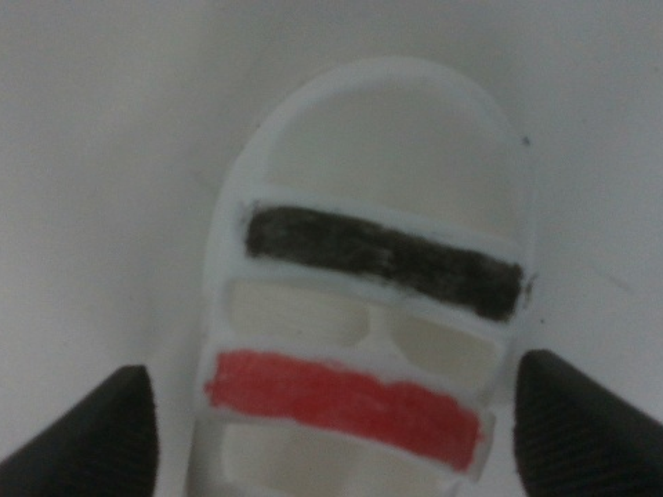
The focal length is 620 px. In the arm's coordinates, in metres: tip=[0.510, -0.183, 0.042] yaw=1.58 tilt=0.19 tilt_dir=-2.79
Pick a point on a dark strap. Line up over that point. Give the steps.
Dark strap: pixel (386, 258)
Where the gripper would land: (338, 411)
Offset right in the image ≈ 0.008 m
Offset up in the image ≈ 0.034 m
Image right, in the arm's axes = (cos(yaw), sin(yaw)) = (cos(1.58), sin(1.58)) = (-0.009, 1.000)
Image up, in the arm's axes = (-sin(yaw), cos(yaw)) = (-1.000, -0.009)
Move = offset right · image right + offset up · image up = 0.008 · (-0.009, 1.000) + 0.034 · (-1.000, -0.009) = (-0.034, 0.008) m
Target = tip + move = (0.510, -0.183) + (-0.034, 0.008) = (0.476, -0.175) m
Length of the move = √((-0.034)² + 0.008²) = 0.035 m
Lined up before the move (within 0.02 m)? 0.035 ≥ 0.02, so no
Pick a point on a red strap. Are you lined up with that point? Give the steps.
Red strap: pixel (346, 405)
Where the gripper would land: (338, 411)
Offset right in the image ≈ 0.002 m
Offset up in the image ≈ 0.015 m
Image right, in the arm's axes = (cos(yaw), sin(yaw)) = (cos(1.58), sin(1.58)) = (-0.009, 1.000)
Image up, in the arm's axes = (-sin(yaw), cos(yaw)) = (-1.000, -0.009)
Move = offset right · image right + offset up · image up = 0.002 · (-0.009, 1.000) + 0.015 · (-1.000, -0.009) = (-0.015, 0.002) m
Target = tip + move = (0.510, -0.183) + (-0.015, 0.002) = (0.495, -0.181) m
Length of the move = √((-0.015)² + 0.002²) = 0.015 m
Lined up (within 0.02 m)? 0.015 < 0.02, so yes
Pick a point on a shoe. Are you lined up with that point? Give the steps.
Shoe: pixel (373, 291)
Where the gripper would land: (338, 411)
Offset right in the image ≈ 0.007 m
Offset up in the image ≈ 0.029 m
Image right, in the arm's axes = (cos(yaw), sin(yaw)) = (cos(1.58), sin(1.58)) = (-0.009, 1.000)
Image up, in the arm's axes = (-sin(yaw), cos(yaw)) = (-1.000, -0.009)
Move = offset right · image right + offset up · image up = 0.007 · (-0.009, 1.000) + 0.029 · (-1.000, -0.009) = (-0.029, 0.007) m
Target = tip + move = (0.510, -0.183) + (-0.029, 0.007) = (0.481, -0.176) m
Length of the move = √((-0.029)² + 0.007²) = 0.030 m
Lined up (within 0.02 m)? 0.030 ≥ 0.02, so no
